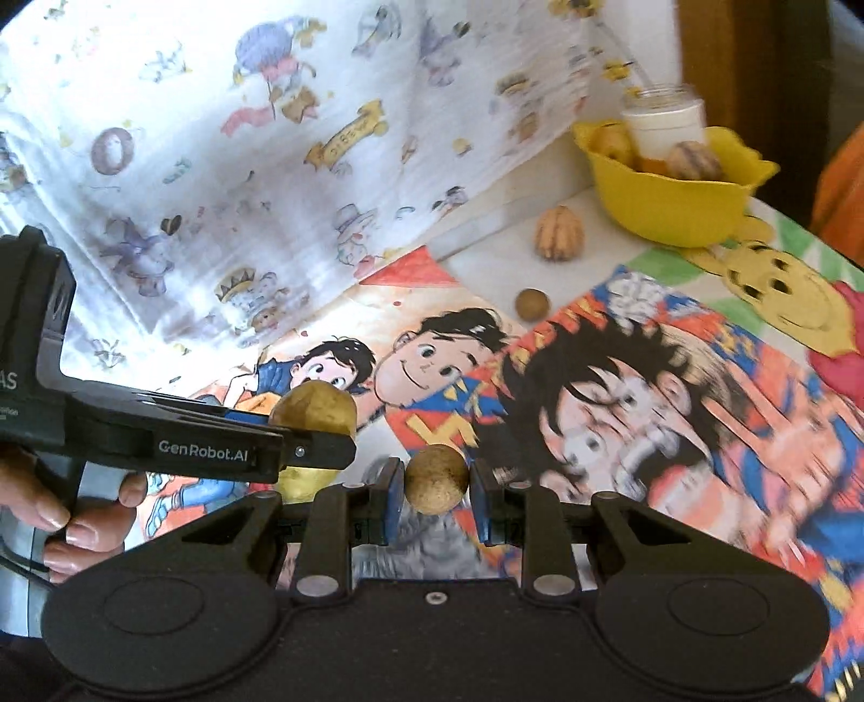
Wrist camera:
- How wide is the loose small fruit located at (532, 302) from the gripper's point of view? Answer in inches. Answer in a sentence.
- The estimated width of the loose small fruit located at (532, 302) is 1.2 inches.
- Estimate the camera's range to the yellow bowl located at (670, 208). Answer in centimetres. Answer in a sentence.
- The distance between the lens and the yellow bowl located at (670, 208) is 29.5 centimetres.
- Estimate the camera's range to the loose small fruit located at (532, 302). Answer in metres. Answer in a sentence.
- The distance between the lens and the loose small fruit located at (532, 302) is 0.319 metres.
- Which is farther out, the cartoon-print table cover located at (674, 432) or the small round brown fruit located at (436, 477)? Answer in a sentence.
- Of the cartoon-print table cover located at (674, 432) and the small round brown fruit located at (436, 477), the one with the larger depth is the cartoon-print table cover.
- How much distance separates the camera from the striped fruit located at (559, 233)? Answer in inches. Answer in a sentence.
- In camera coordinates, the striped fruit located at (559, 233) has a depth of 13.7 inches.
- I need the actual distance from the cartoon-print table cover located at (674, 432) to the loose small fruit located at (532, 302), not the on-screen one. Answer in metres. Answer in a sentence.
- The distance from the cartoon-print table cover located at (674, 432) to the loose small fruit located at (532, 302) is 0.152 metres.
